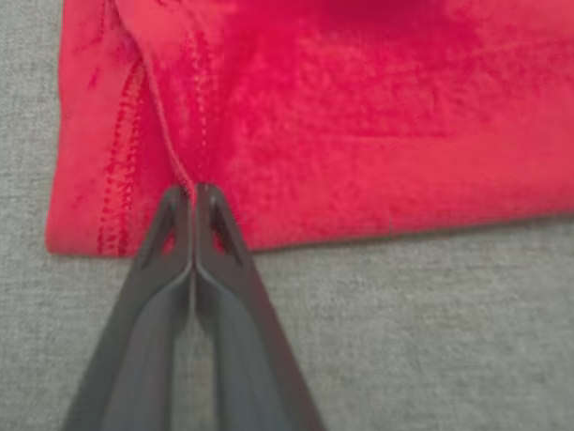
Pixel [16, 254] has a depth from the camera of 0.100 m.
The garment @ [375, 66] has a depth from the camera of 0.118 m.
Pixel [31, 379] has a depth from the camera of 0.093 m.
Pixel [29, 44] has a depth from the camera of 0.119 m.
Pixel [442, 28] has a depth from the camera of 0.120 m.
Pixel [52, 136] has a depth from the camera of 0.109 m.
